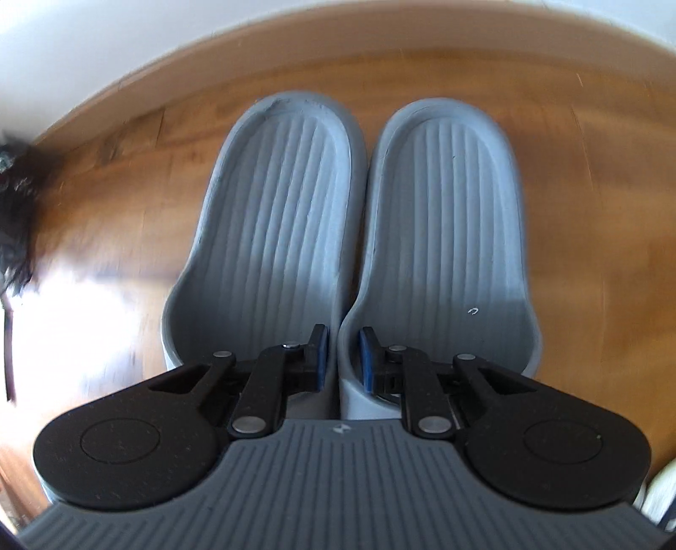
Input: distance from the dark grey slides at <354, 219> to the spot at pixel <303, 288>? (Unit: millimetres)
Output: 34 mm
Input: How much distance separates the camera from the dark grey slides at <354, 219>? (Unit: millimetres)
Output: 125 mm
Input: Along the viewing direction, how far away is the spot at pixel <424, 343>? (Unit: millimetres)
Output: 118 mm
Input: How long would a straight line from the spot at pixel <424, 343> to the spot at pixel <547, 428> be? (Unit: millimetres)
Output: 67 mm
Input: Let me know the depth of the spot at pixel <303, 288>. (Unit: millimetres)
Output: 127 mm
Input: Of the spot at pixel <574, 105> and the spot at pixel <547, 428>, which is a longer way from the camera?
Output: the spot at pixel <574, 105>
